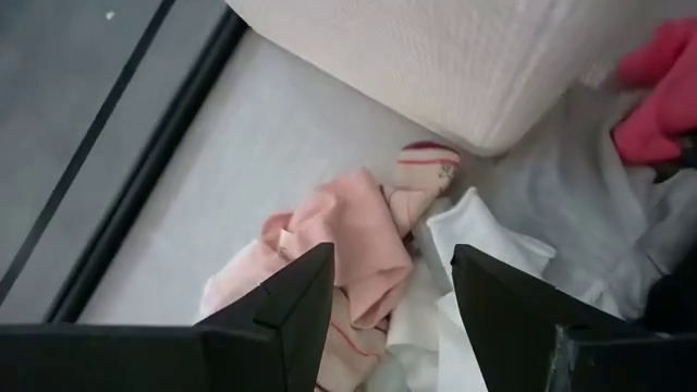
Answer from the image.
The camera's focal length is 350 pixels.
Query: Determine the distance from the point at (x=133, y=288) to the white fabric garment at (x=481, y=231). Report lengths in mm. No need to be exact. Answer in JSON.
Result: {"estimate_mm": 302}
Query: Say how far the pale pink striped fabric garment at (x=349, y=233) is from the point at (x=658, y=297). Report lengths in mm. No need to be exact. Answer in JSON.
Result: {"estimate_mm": 165}
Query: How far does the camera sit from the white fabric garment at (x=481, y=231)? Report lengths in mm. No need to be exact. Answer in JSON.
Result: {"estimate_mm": 193}
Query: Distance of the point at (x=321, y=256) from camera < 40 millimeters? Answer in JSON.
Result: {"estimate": false}
